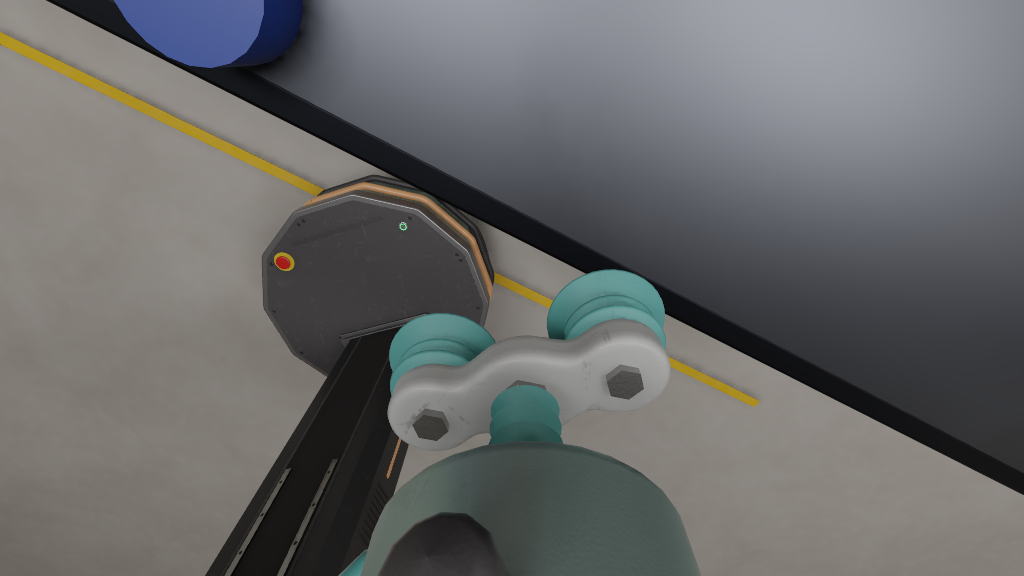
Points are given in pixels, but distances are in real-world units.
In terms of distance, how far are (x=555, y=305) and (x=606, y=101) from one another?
0.813ft

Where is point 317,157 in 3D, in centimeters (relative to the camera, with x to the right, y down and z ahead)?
(-51.7, -34.7, 122.5)

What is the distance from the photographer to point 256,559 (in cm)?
63.9

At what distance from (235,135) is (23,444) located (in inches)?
64.58

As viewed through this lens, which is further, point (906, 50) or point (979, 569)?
point (979, 569)

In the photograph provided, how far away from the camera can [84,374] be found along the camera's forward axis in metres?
1.604

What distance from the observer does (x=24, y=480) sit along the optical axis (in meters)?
1.878

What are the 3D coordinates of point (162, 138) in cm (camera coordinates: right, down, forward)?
(-92.3, -39.5, 121.6)

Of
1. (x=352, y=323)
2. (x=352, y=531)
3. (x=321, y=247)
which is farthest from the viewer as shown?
(x=352, y=323)

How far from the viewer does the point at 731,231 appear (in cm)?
36.6

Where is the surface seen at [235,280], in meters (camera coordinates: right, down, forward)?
(-0.846, -0.023, 1.408)

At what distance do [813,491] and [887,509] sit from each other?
1.043 ft

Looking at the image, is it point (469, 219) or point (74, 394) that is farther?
point (74, 394)

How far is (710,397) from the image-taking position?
155.1cm

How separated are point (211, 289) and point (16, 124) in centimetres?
61.3

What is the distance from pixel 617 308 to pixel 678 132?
10.56 inches

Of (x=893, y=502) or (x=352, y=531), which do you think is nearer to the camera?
(x=352, y=531)

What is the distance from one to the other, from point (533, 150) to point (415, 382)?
26.6 cm

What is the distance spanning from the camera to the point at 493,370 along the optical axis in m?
0.107

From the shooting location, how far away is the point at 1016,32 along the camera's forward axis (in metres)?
0.297

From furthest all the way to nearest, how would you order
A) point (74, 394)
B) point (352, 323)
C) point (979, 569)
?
point (979, 569)
point (74, 394)
point (352, 323)

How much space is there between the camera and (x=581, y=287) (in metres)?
0.122

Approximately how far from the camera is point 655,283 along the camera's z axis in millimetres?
390
